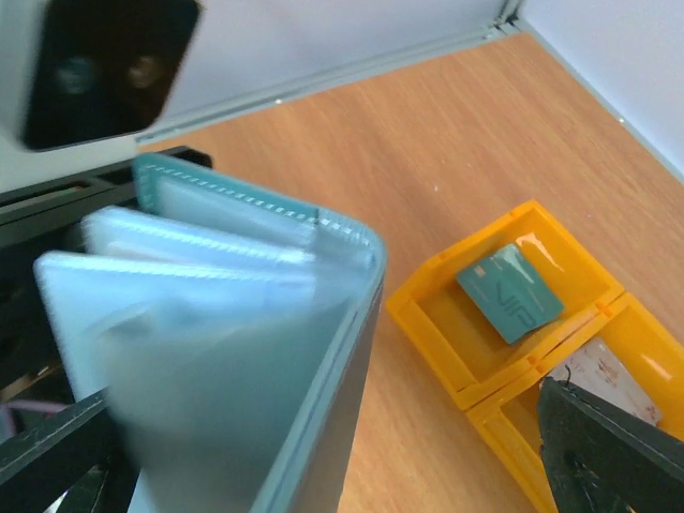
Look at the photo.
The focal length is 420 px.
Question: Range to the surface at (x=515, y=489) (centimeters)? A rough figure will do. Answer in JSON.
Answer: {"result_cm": 37}

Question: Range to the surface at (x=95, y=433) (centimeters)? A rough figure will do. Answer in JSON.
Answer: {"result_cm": 7}

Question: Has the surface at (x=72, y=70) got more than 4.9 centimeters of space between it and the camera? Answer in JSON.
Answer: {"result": true}

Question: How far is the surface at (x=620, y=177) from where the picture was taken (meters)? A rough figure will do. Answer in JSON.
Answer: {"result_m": 0.55}

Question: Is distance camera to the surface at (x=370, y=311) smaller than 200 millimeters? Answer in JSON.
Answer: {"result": true}

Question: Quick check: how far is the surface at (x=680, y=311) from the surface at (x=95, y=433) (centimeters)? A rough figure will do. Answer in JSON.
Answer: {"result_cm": 57}

